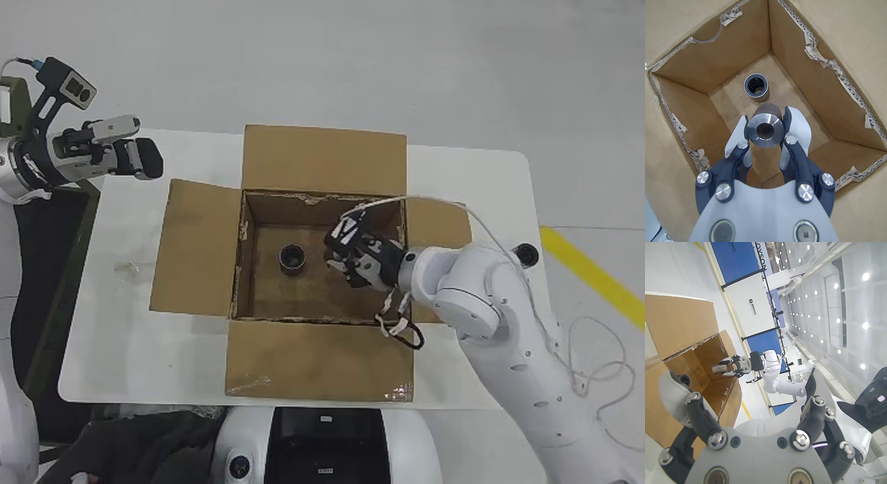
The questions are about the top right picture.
Tell me which of the grey hollow steel cylinder near (765, 131) and the point at (838, 159) is more distant from the lens.
=> The point at (838, 159).
Q: distance between the open brown cardboard box near (695, 34) and the point at (831, 69)?
=> Roughly 20.1 cm.
How far away from the viewer does the open brown cardboard box near (695, 34) sit?
=> Depth: 15.0 cm.
Range to the point at (687, 96)?
=> Estimated at 21.3 cm.
10 cm: is the point at (666, 98) farther than that from the camera? (yes/no)
=> Yes.
does the point at (736, 116) sit closer to the lens than the point at (754, 96) does
(yes/no)
=> No.
Let me know the depth of the point at (775, 174).
=> That's 28.2 cm.
